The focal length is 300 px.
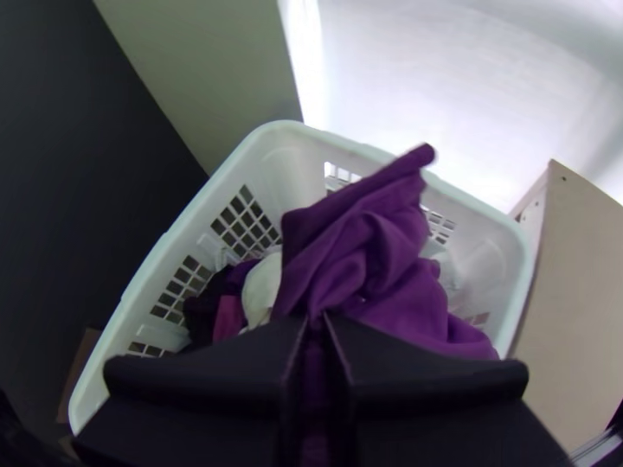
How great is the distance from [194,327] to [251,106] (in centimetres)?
48.0

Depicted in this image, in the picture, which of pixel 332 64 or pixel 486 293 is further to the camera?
pixel 332 64

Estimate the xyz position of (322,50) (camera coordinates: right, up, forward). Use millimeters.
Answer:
(17, 300, 423)

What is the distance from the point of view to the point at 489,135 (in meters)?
0.409

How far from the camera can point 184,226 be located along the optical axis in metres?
0.355

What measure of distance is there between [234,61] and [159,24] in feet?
0.693

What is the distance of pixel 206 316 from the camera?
38.3 cm

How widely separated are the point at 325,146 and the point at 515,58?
292 mm

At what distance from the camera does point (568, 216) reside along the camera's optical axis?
276 mm

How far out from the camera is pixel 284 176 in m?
0.456

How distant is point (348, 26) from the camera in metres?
0.357

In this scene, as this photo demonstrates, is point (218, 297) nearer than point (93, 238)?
Yes

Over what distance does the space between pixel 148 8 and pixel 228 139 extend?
0.452 metres

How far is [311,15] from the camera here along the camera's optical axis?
364 millimetres

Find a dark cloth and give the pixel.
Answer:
(369, 251)

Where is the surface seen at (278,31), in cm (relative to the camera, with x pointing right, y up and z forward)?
(-5.4, 32.6, 40.0)

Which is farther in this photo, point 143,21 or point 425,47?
point 143,21

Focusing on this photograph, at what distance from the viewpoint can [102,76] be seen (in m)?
0.582
